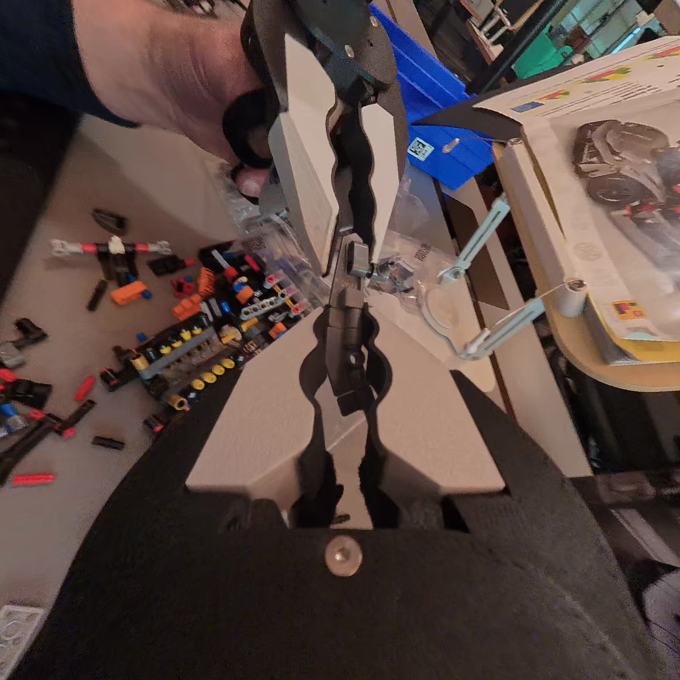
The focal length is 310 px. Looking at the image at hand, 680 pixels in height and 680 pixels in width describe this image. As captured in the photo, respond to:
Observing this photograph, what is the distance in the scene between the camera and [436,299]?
1.405ft

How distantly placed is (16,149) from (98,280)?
100mm

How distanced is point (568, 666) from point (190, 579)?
52 millimetres

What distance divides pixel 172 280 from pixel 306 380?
0.210 metres

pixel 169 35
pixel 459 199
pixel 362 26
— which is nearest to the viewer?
pixel 362 26

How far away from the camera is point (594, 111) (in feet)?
1.015

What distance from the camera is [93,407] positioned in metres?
0.197

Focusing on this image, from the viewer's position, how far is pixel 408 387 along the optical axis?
87 mm

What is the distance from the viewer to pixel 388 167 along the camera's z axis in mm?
162

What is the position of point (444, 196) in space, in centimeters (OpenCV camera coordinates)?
(21.0, -28.4, 61.6)

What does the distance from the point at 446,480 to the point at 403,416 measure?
0.061 ft

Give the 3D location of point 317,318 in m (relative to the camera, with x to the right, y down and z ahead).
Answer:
(-0.008, -0.008, 0.120)

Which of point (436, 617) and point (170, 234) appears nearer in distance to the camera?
point (436, 617)

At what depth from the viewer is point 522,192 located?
11.75 inches

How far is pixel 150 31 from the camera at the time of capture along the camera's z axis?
0.194m

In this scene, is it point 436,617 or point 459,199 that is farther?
point 459,199

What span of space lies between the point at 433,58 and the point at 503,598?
2.718ft

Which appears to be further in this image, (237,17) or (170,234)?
(237,17)

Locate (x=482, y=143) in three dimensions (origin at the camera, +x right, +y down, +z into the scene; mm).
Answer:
(254, -347, 547)

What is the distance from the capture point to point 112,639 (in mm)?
42

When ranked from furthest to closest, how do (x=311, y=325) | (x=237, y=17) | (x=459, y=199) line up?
(x=459, y=199) > (x=237, y=17) > (x=311, y=325)

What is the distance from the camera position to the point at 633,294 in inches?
8.79

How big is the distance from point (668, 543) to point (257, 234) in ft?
1.509
